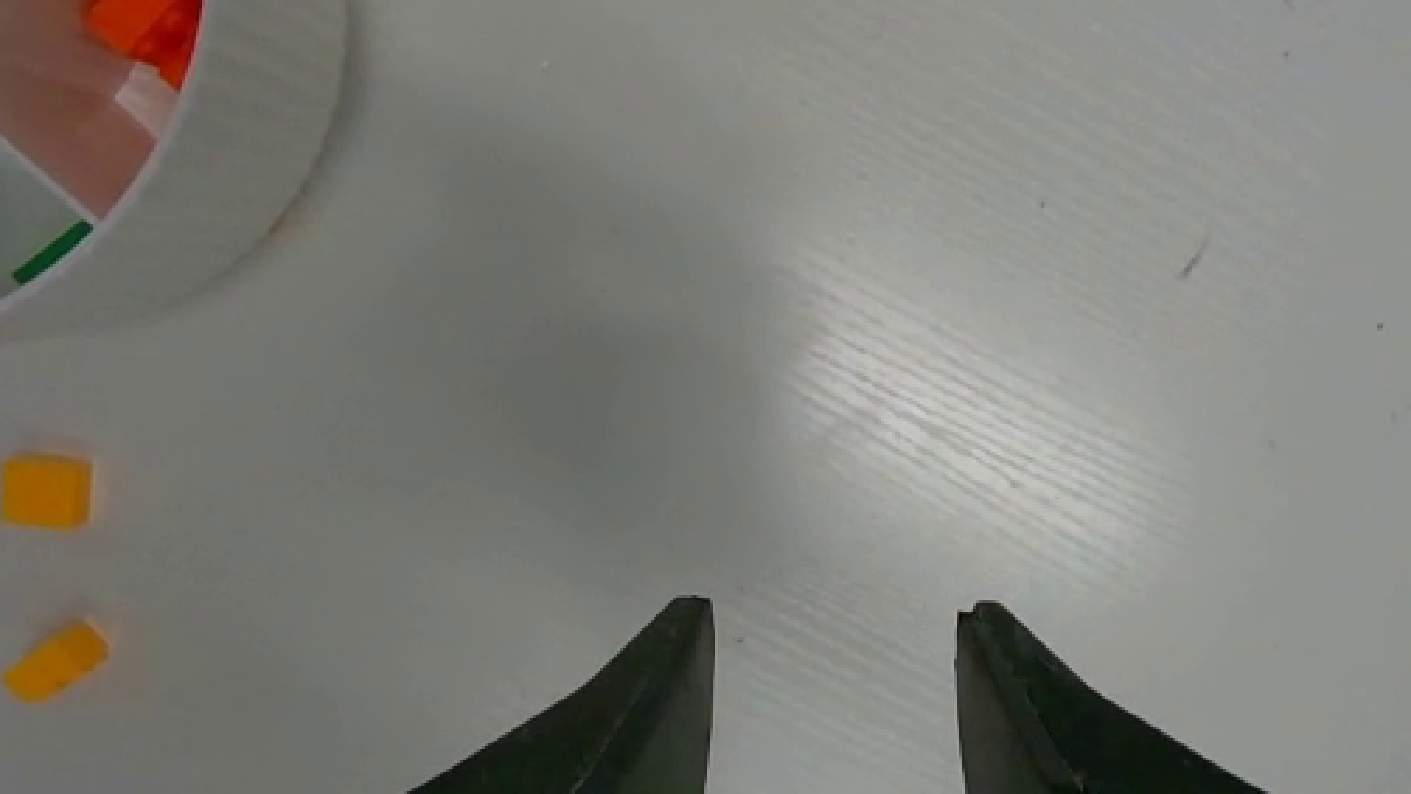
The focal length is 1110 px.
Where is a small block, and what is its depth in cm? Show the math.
Pixel: (43, 489)
Opposite edges: (46, 455), (46, 526)
Apparent size = 526 - 455 = 71 px
True size: about 1.7 cm
Depth = focal length * true size / apparent size = 1110 * 1.7 / 71 = 26.6 cm
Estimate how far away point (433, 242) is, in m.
0.277
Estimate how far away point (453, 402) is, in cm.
28.5
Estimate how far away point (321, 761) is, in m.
0.296
